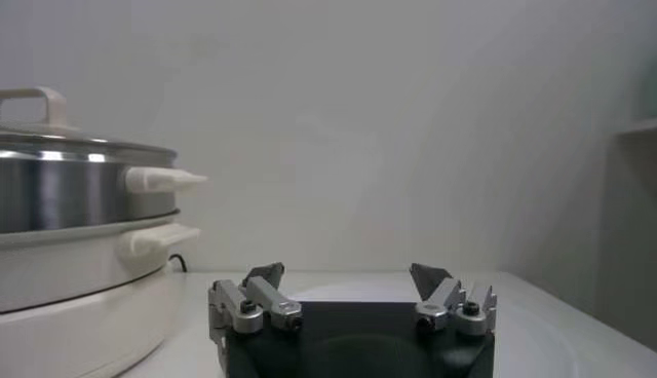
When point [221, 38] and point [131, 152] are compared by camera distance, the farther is point [221, 38].
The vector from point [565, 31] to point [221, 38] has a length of 69cm.
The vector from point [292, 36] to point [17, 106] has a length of 58cm.
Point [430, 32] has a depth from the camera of 67cm.
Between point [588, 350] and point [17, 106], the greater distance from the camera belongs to point [17, 106].
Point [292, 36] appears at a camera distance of 67cm.
